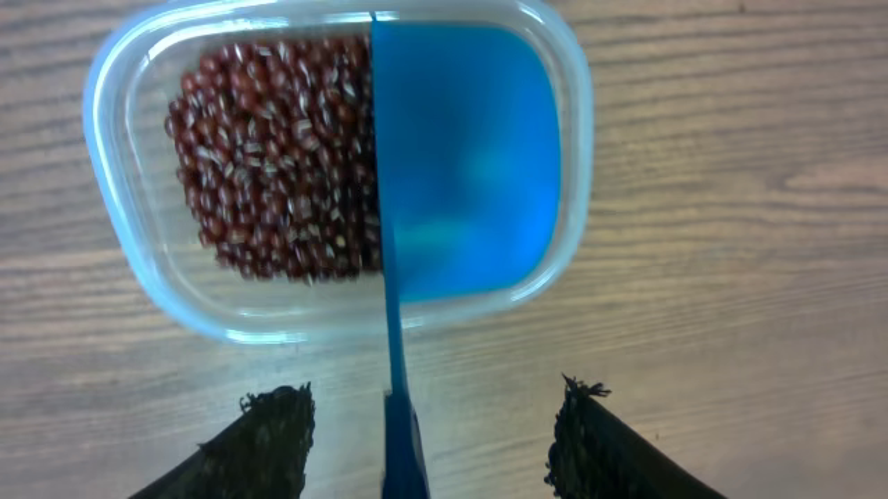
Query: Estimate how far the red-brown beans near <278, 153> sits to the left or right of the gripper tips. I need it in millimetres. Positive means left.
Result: 59
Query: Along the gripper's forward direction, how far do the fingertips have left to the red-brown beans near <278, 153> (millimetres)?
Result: 89
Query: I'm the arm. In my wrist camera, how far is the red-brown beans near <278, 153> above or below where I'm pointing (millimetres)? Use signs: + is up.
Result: 35
